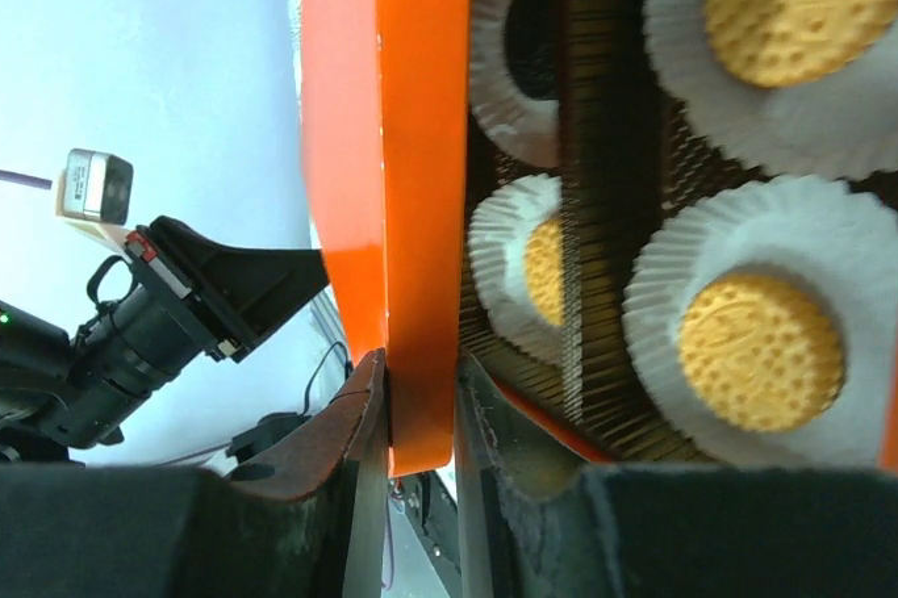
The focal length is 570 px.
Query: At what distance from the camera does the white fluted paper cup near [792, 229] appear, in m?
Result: 0.16 m.
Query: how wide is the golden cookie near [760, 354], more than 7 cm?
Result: No.
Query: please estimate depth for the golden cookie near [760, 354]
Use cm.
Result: 17 cm.
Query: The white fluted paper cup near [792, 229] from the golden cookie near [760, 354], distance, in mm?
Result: 38 mm.
